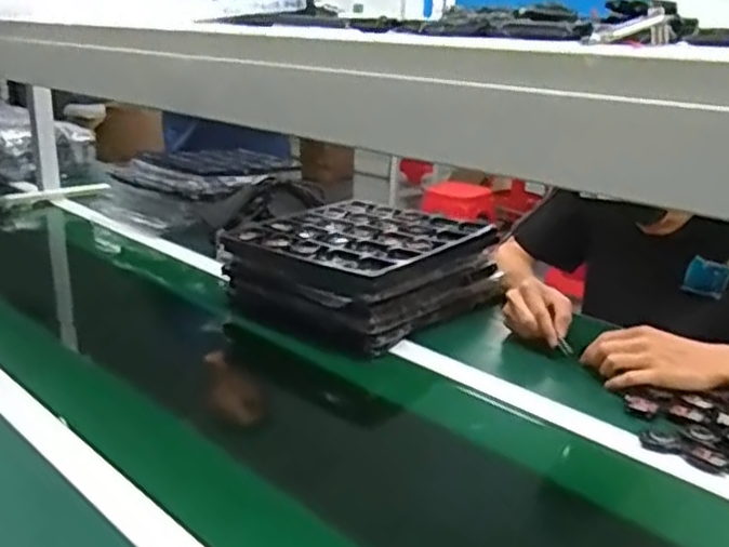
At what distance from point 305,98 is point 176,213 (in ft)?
2.448

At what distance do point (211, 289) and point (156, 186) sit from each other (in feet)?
0.773

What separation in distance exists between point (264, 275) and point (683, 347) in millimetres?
582

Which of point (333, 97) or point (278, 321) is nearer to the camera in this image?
point (278, 321)

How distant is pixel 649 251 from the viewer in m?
1.207

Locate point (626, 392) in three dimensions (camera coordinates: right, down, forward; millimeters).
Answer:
(321, 146, 887)

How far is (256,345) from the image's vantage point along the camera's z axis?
1.106 metres

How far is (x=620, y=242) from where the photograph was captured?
1235 mm

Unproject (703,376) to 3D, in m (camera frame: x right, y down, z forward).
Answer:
(0.414, 0.126, 0.885)

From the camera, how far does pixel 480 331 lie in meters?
1.124

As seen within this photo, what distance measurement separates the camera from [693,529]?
0.712 meters

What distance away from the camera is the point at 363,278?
982 millimetres

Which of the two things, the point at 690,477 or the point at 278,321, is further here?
the point at 278,321

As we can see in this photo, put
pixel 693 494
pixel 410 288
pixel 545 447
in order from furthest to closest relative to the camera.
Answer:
pixel 410 288 > pixel 545 447 > pixel 693 494

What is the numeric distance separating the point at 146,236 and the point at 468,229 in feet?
2.157

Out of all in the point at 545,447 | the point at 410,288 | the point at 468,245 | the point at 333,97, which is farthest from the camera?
the point at 333,97

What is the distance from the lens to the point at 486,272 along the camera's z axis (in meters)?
1.162

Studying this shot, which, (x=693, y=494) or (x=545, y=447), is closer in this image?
(x=693, y=494)

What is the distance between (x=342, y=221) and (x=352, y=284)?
24.6 centimetres

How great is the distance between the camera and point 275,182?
1.363m

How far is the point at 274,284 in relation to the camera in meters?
1.054

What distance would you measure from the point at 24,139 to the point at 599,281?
51.41 inches

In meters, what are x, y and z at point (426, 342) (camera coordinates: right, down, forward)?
(0.088, 0.098, 1.030)
